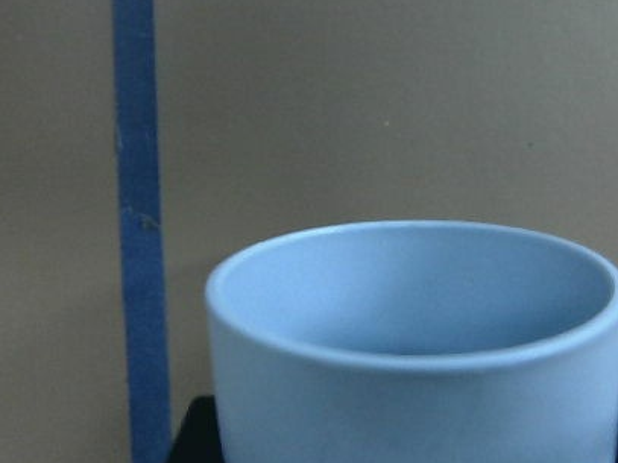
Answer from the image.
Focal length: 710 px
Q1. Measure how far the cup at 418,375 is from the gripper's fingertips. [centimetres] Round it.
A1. 7 cm

